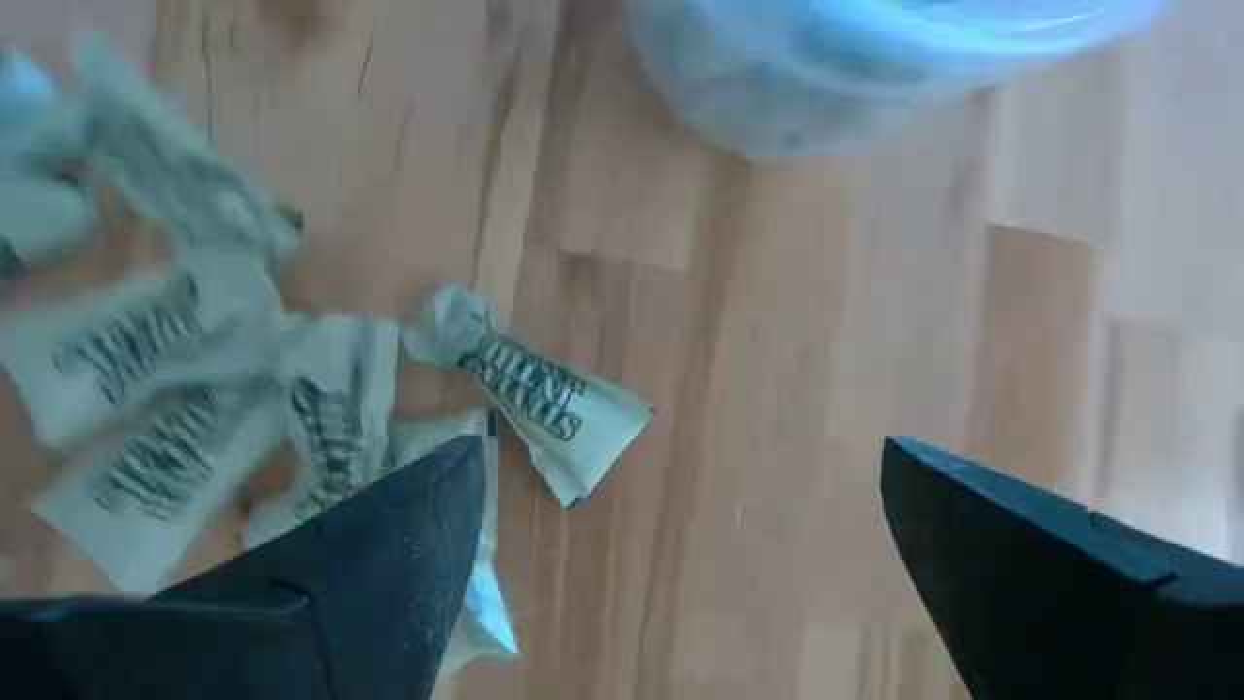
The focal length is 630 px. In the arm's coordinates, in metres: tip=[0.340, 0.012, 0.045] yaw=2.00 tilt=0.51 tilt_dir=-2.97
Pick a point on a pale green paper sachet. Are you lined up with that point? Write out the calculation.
Pale green paper sachet: pixel (576, 417)
Spot straight below the gripper: (643, 451)
Gap right in the picture ~ -0.018 m
Gap up in the picture ~ 0.009 m
Picture right, in the arm's axes = (cos(yaw), sin(yaw)) = (cos(2.00), sin(2.00)) = (-0.416, 0.909)
Picture up, in the arm's axes = (-sin(yaw), cos(yaw)) = (-0.909, -0.416)
Move = gap right * picture right + gap up * picture up = -0.018 * (-0.416, 0.909) + 0.009 * (-0.909, -0.416) = (-0.001, -0.020) m
Goal = tip + move = (0.340, 0.012) + (-0.001, -0.020) = (0.339, -0.008) m
Distance to move = sqrt((-0.001)**2 + (-0.020)**2) = 0.02002 m
Lined up (within 0.02 m)? 0.02002 >= 0.02, so no
